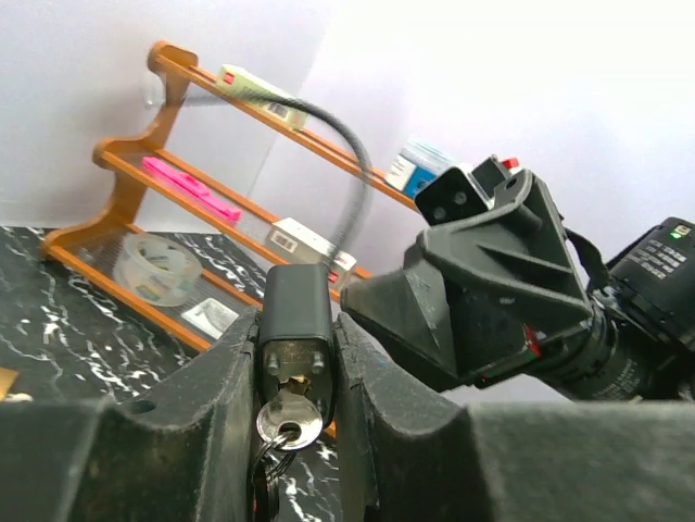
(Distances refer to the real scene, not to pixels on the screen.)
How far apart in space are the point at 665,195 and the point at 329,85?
0.569 meters

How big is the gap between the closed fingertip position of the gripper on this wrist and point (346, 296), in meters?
0.060

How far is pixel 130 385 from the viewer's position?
18.98 inches

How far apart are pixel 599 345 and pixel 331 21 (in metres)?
0.811

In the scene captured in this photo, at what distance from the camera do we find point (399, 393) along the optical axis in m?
0.084

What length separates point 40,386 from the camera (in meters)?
0.419

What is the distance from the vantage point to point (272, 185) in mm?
971

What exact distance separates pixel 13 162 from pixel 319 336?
64.6cm

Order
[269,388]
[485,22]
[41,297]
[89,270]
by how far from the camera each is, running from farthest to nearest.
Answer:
[485,22]
[89,270]
[41,297]
[269,388]

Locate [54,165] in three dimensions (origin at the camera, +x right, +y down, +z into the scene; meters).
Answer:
(-0.409, -0.133, 0.619)

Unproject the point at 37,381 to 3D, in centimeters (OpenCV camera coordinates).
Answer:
(-29.7, 11.5, 42.1)

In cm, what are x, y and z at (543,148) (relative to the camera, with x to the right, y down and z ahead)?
(29.3, -16.9, 73.4)

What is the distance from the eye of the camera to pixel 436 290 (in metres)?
0.270

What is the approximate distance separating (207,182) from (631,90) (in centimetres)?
60.9

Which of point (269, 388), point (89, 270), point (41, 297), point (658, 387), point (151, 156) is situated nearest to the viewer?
point (269, 388)

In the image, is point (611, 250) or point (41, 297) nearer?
point (41, 297)

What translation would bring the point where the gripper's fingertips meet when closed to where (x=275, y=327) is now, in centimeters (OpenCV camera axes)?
(-0.2, -0.3, -3.4)

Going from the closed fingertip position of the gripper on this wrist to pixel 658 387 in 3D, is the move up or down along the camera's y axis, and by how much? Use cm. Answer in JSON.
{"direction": "down", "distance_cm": 5.7}

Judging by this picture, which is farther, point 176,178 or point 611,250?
point 611,250

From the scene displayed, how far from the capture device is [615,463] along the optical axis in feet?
0.109

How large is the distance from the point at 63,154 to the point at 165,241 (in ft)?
0.604

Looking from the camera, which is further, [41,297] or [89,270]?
[89,270]

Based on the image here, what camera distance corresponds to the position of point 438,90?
2.633 ft

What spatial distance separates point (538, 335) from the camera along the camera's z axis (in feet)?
0.741

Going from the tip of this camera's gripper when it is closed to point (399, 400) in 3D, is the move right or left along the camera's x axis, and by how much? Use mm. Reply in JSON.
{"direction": "right", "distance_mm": 25}

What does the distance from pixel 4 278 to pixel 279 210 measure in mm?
539

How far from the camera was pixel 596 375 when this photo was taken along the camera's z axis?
273mm
